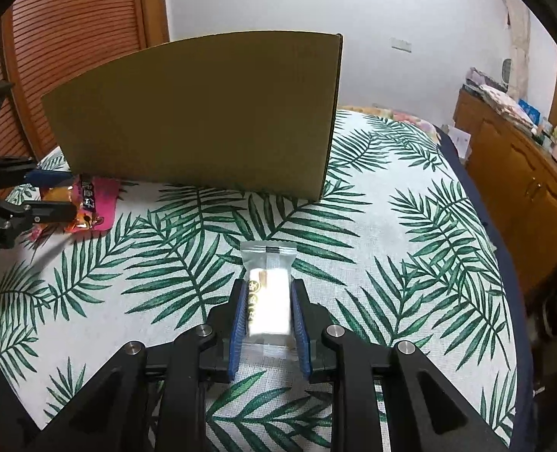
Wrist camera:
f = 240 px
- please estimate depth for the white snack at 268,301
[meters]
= 0.111
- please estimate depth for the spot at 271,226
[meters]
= 0.164
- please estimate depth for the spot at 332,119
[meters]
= 0.130
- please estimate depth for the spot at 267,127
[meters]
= 0.141
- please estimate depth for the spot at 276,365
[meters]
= 0.102
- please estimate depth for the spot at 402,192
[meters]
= 0.196
